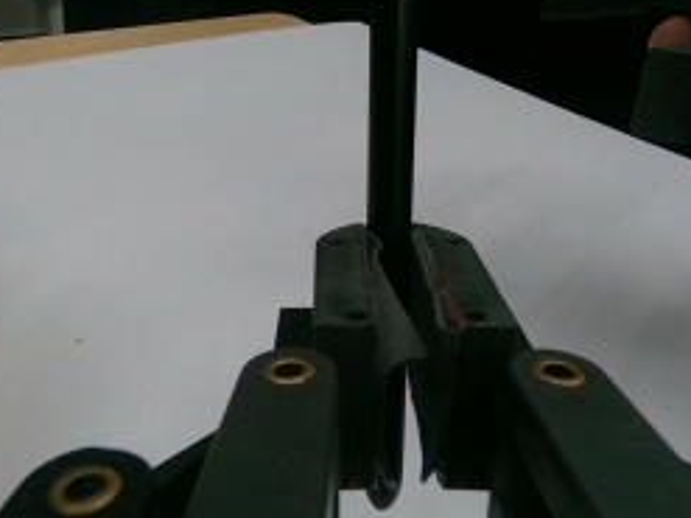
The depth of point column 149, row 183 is 12 inches.
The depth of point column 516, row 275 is 12 inches.
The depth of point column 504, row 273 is 12 inches.
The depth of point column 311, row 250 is 11 inches.
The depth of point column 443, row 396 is 3 inches.
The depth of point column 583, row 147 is 19 inches.
